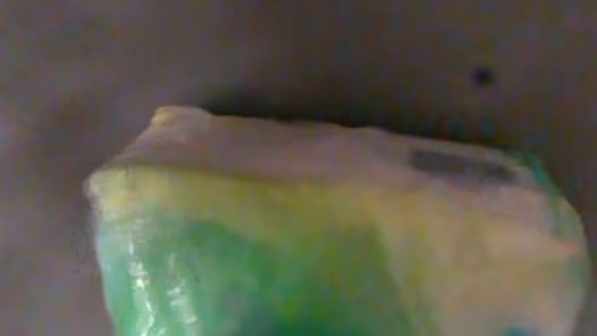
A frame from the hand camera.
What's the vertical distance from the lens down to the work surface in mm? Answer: 89 millimeters
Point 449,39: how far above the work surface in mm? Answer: 0 millimeters
